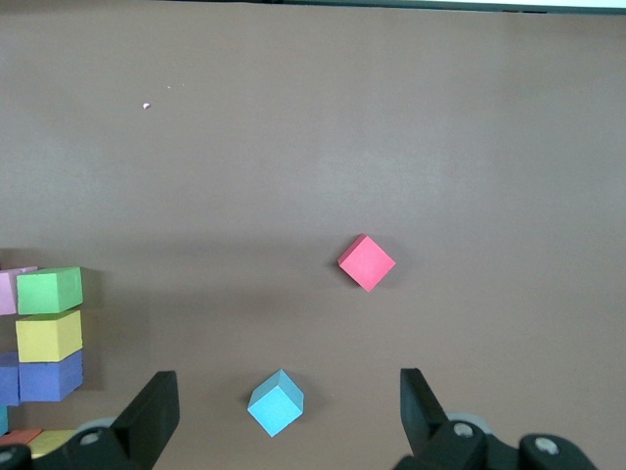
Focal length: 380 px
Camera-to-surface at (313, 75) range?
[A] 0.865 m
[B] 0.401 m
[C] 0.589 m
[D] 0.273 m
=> C
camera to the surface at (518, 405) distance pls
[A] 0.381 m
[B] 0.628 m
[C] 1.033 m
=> B
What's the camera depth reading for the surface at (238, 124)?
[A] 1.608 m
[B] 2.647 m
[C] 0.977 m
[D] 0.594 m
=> D
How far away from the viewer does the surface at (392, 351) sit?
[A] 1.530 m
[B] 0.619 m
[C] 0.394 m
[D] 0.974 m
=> B
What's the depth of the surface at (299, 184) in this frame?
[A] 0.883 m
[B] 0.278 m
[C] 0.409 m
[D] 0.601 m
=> D
